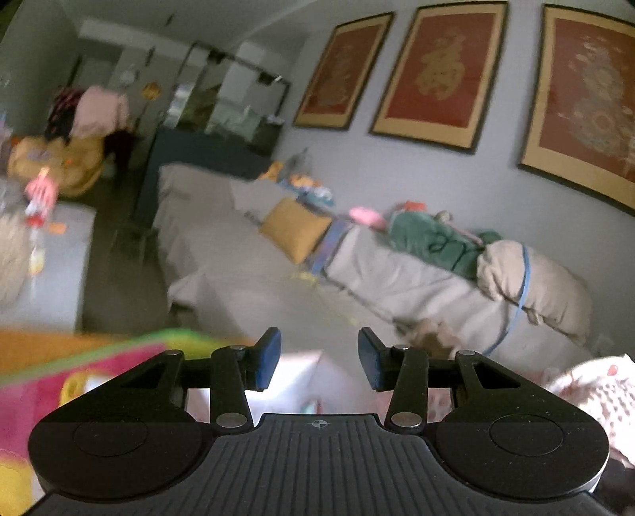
how far is it the point at x=394, y=333 to the point at x=239, y=360
I need it in m.

0.920 meters

From this vantage point, how far off is the point at x=558, y=362, in m?

0.628 meters

What's the depth of the point at x=394, y=333 in this frame, in m?

0.946 meters

Please report the distance between the lens and the point at x=223, y=167. I need it in m.

2.105 meters

Nearer to camera: the point at x=320, y=310, or the point at x=376, y=291?

The point at x=320, y=310

Which object lies further away from the lens, the point at x=239, y=360 or the point at x=252, y=234?

The point at x=252, y=234

Taking depth into account, what's the distance between the point at x=558, y=362 and the point at x=320, y=310, in m?

0.778 meters

The point at x=252, y=234 to the point at x=223, y=167, how far, in m?

0.887 meters

